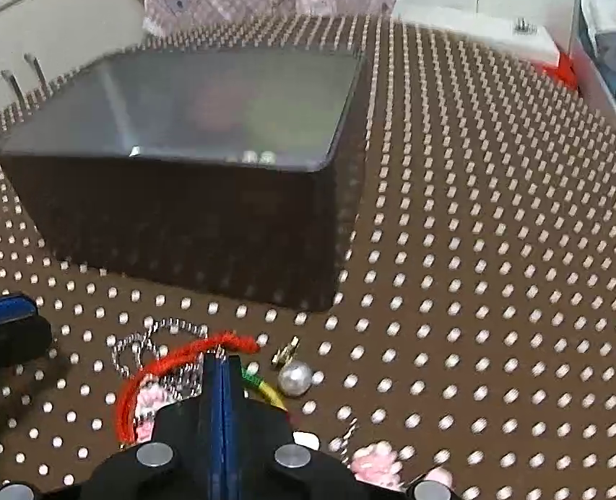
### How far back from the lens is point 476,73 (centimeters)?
I'd say 31.4 cm.

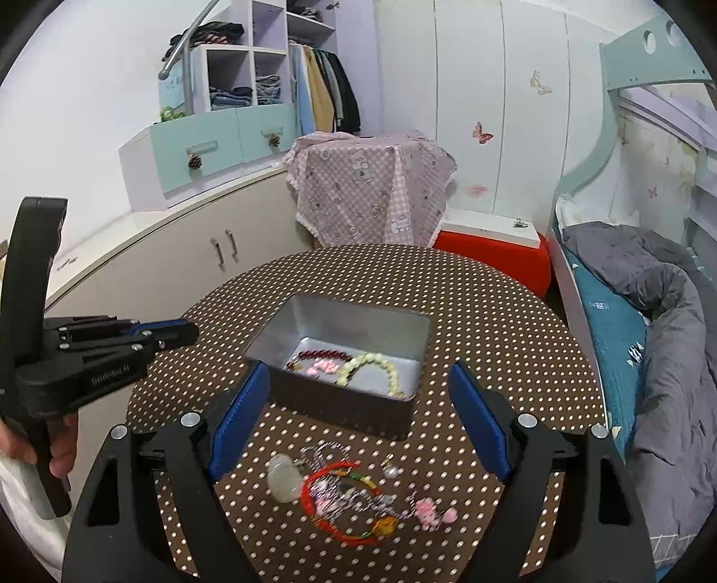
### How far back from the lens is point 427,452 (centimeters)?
I'd say 19.8 cm.

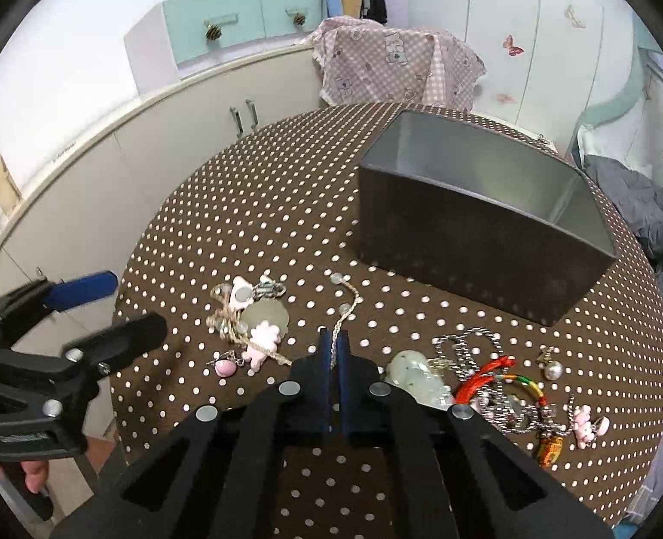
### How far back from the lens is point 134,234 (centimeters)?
I'd say 54.7 cm.

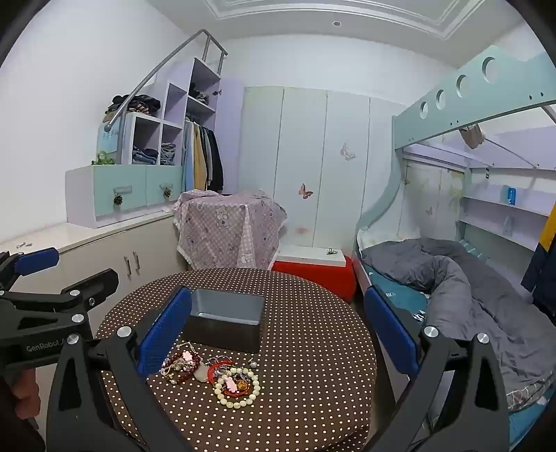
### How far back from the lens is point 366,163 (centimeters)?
I'd say 169.7 cm.

